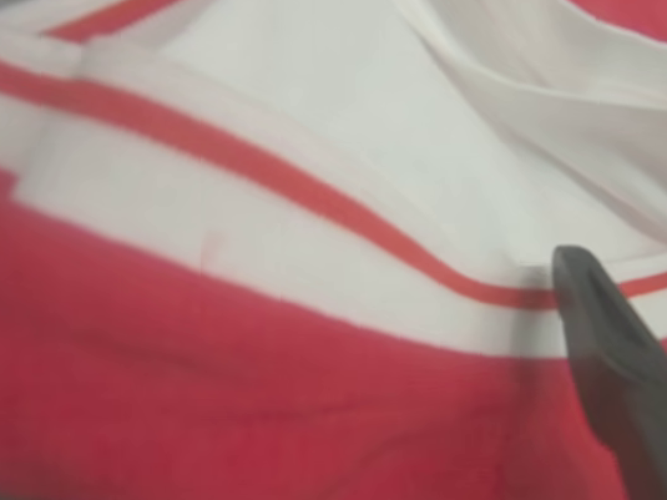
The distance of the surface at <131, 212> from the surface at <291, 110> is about 28 millimetres.
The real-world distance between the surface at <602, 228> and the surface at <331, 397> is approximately 75 millimetres.
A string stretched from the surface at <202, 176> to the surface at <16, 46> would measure 31 millimetres.
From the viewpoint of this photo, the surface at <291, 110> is 89 millimetres away.
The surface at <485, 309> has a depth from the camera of 99 millimetres.
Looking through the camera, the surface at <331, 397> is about 85 millimetres away.
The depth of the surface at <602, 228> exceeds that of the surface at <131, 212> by 53 millimetres.
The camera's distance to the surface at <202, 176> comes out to 76 millimetres.
